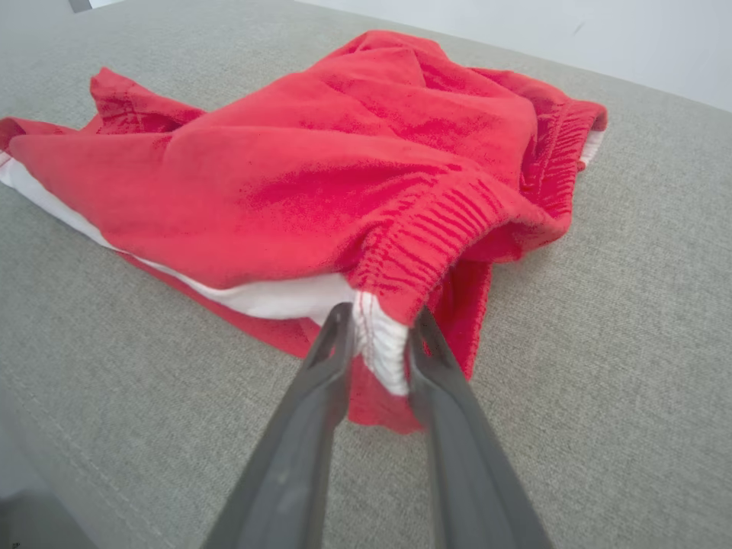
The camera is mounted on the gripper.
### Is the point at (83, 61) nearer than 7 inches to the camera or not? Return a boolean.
false

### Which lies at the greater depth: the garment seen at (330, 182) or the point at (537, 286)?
the point at (537, 286)

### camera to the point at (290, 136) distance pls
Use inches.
5.0 inches

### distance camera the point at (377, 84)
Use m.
0.151 metres

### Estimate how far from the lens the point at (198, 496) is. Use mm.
125 millimetres

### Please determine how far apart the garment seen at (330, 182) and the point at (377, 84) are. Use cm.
5.7 centimetres

